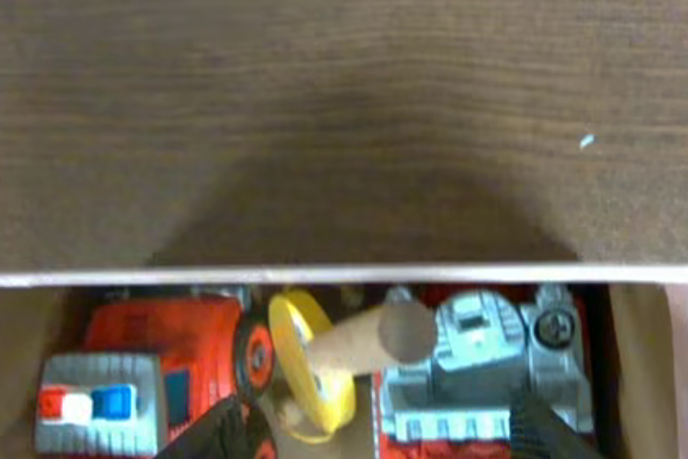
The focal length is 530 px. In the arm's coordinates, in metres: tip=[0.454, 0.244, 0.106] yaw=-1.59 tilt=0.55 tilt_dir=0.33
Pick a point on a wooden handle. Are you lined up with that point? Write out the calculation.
Wooden handle: pixel (384, 338)
Spot straight below the gripper: (400, 374)
Offset right in the image ≈ 0.000 m
Offset up in the image ≈ 0.013 m
Image right, in the arm's axes = (cos(yaw), sin(yaw)) = (cos(-1.59), sin(-1.59)) = (-0.019, -1.000)
Image up, in the arm's axes = (-sin(yaw), cos(yaw)) = (1.000, -0.019)
Move = offset right * image right + offset up * image up = 0.000 * (-0.019, -1.000) + 0.013 * (1.000, -0.019) = (0.013, 0.000) m
New position = tip + move = (0.454, 0.244) + (0.013, 0.000) = (0.467, 0.244) m
Distance to move = sqrt(0.013^2 + 0.000^2) = 0.013 m
Lined up (within 0.02 m)? 0.013 < 0.02, so yes
